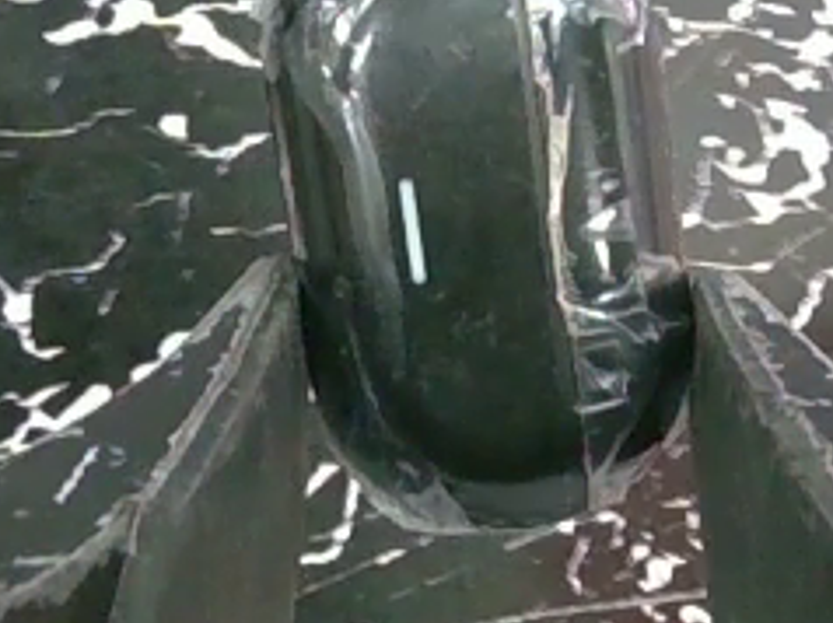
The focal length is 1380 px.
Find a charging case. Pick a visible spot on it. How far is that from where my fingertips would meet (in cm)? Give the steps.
Where the fingertips would meet: pixel (501, 295), depth ≈ 14.9 cm
Charging case: pixel (453, 208), depth ≈ 12.7 cm
Ahead = object depth − fingertip depth = 12.7 − 14.9 = -2.2 cm
Right of the fingertips ≈ -0.4 cm
Down from the fingertips ≈ -1.1 cm
Total distance = √(ahead² + right² + down²) = √((-2.2)² + (-0.4)² + (-1.1)²) = 2.5 cm
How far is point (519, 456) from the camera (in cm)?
13.1
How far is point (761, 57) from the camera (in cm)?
43.2
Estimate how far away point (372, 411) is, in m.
0.101
